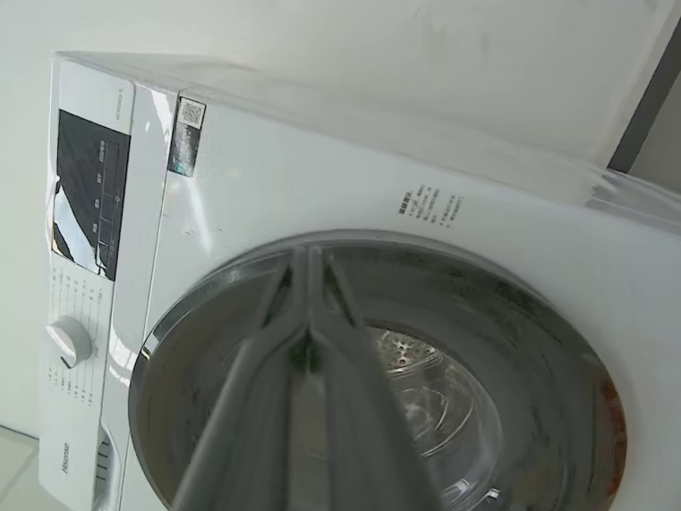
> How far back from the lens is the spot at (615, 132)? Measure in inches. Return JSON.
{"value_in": 35.8}
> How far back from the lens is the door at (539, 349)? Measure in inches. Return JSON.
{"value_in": 15.1}
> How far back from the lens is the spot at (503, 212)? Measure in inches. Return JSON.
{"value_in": 14.7}
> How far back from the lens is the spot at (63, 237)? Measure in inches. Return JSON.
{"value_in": 16.5}
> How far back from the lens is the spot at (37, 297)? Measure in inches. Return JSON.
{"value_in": 44.4}
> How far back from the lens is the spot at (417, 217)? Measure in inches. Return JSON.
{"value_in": 14.9}
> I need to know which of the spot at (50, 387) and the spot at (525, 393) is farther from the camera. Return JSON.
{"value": "spot at (50, 387)"}
